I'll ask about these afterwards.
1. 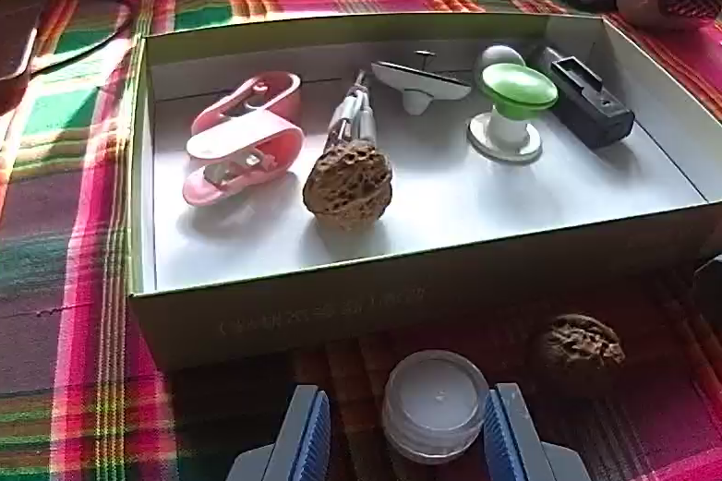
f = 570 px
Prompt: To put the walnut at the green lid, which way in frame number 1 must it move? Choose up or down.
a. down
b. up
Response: b. up

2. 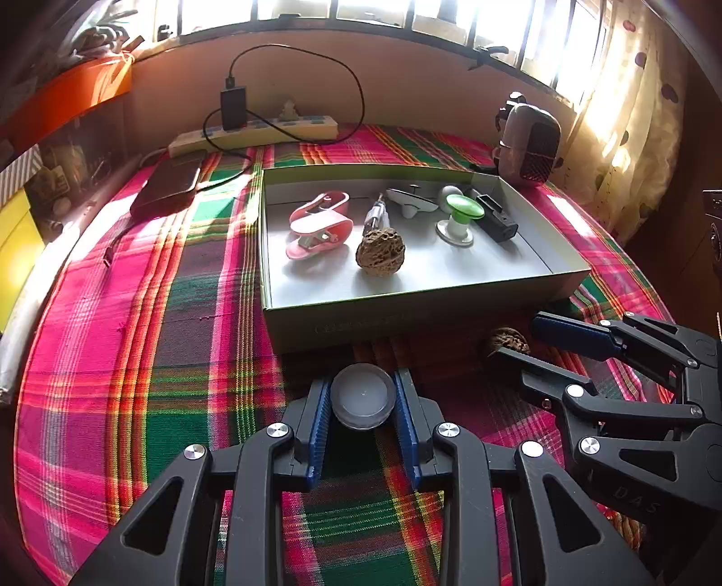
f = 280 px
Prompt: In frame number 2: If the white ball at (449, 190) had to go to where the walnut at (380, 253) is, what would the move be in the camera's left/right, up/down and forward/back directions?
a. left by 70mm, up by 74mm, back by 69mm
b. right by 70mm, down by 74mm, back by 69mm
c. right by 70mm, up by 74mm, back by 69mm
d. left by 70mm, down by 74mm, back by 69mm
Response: d. left by 70mm, down by 74mm, back by 69mm

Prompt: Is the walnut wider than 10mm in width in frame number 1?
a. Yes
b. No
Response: a. Yes

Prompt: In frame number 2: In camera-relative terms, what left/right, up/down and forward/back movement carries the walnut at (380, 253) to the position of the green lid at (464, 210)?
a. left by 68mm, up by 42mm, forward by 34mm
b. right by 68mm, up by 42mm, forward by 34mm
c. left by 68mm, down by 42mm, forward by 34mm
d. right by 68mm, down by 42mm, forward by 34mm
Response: b. right by 68mm, up by 42mm, forward by 34mm

